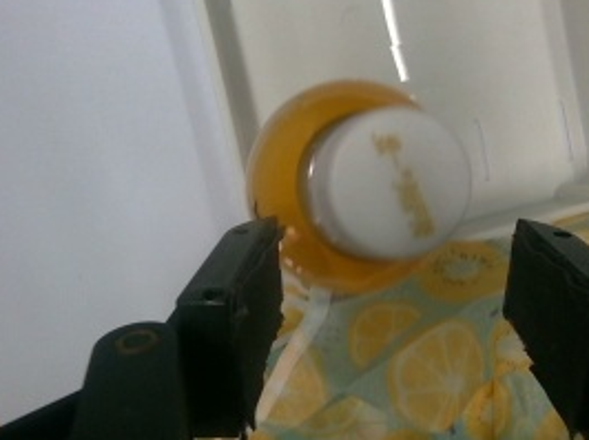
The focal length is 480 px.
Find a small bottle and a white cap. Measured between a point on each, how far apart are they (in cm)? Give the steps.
Small bottle: pixel (359, 171), depth: about 13.2 cm
White cap: pixel (388, 184), depth: about 13.5 cm
Offset across the image: about 0.9 cm
Depth offset = 13.5 - 13.2 = 0.3 cm
Total distance = sqrt(offset across the image^2 + depth offset^2) = sqrt(0.9^2 + 0.3^2) = 0.9 cm
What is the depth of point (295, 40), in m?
0.248
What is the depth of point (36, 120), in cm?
22.9
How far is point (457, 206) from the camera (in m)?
0.141
